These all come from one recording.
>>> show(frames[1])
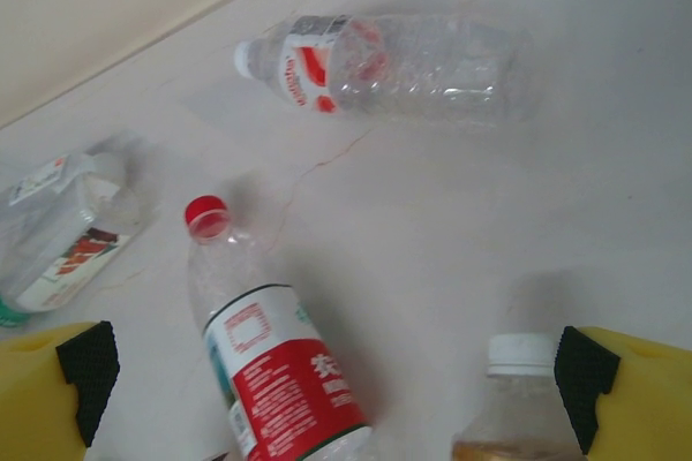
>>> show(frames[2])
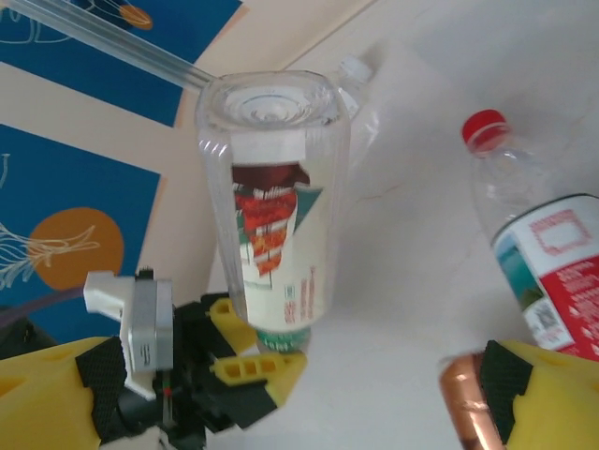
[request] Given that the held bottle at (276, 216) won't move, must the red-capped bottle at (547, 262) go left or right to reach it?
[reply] left
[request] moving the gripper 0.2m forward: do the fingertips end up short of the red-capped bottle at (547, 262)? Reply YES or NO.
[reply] NO
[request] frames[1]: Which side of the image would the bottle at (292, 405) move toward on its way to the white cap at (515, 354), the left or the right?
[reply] right
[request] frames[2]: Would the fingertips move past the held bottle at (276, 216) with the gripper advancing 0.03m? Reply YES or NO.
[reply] NO
